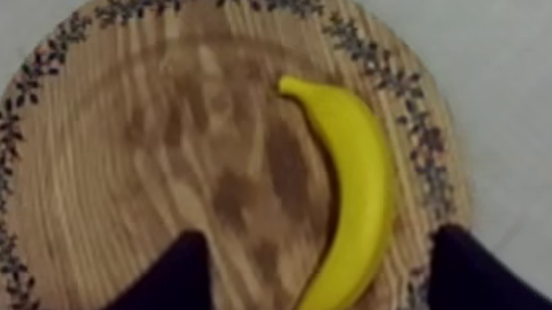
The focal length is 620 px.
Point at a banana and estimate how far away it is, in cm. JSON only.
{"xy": [345, 124], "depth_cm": 38.3}
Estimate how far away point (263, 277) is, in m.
0.377
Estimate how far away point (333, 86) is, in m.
0.403
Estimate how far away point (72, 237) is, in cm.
38.5
